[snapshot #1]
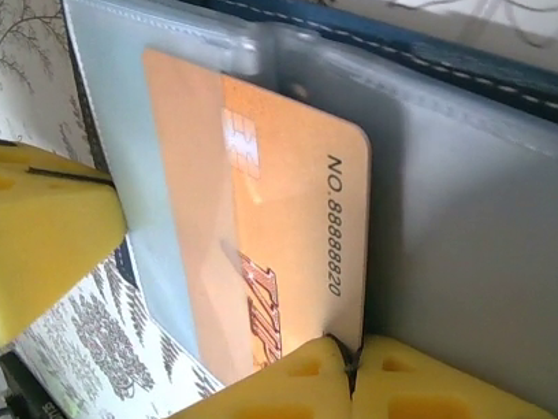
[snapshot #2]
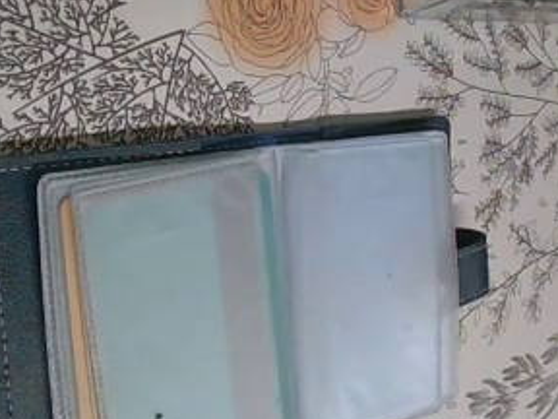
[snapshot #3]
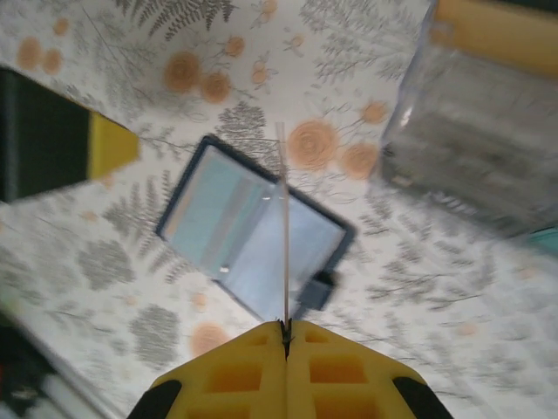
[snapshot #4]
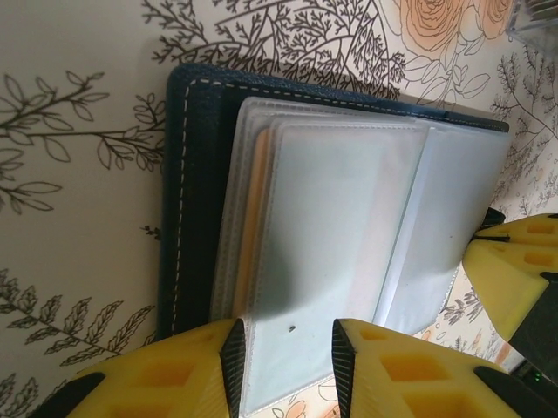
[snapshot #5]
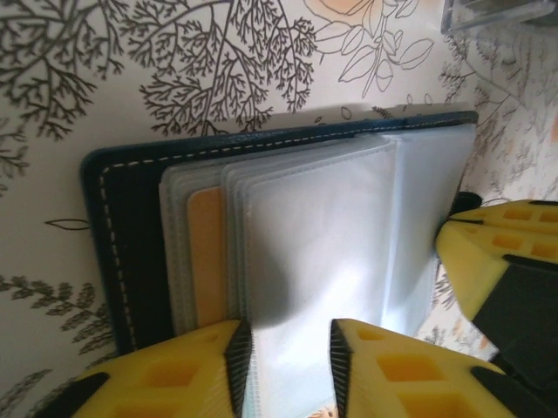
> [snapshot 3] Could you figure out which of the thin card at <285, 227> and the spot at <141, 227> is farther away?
the spot at <141, 227>
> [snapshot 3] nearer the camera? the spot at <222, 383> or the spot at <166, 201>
the spot at <222, 383>
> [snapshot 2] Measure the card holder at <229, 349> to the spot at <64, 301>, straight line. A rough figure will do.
2 inches
